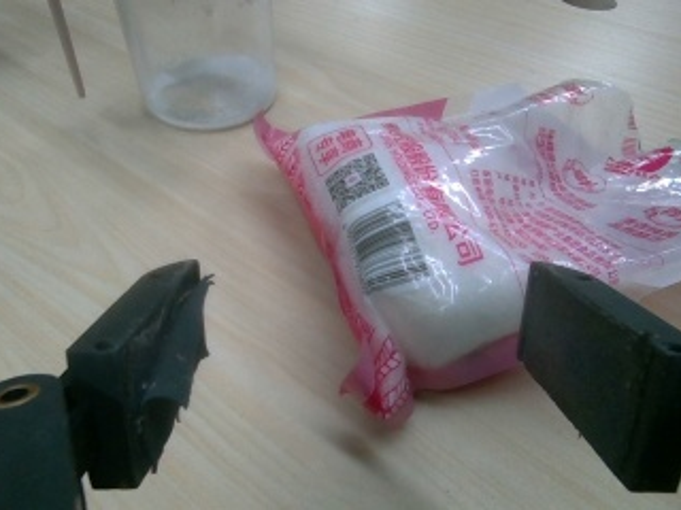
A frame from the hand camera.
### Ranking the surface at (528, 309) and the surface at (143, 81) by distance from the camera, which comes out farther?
surface at (143, 81)

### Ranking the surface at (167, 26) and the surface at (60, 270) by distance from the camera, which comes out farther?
surface at (167, 26)

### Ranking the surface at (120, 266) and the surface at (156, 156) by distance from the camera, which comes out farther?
surface at (156, 156)

